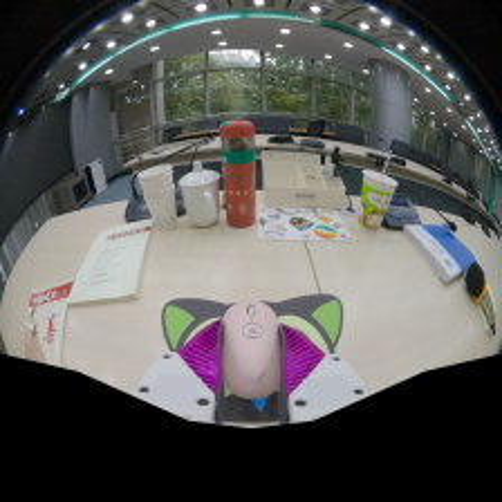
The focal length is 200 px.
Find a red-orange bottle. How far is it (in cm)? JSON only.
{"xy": [238, 175], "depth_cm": 34.9}
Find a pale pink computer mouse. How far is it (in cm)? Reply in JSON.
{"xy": [249, 344], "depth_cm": 12.7}
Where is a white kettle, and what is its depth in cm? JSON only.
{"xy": [200, 196], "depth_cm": 36.7}
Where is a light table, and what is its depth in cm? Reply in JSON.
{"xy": [337, 281], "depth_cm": 29.7}
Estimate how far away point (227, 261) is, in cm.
34.0
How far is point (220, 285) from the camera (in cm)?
29.5
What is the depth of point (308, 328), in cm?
23.2
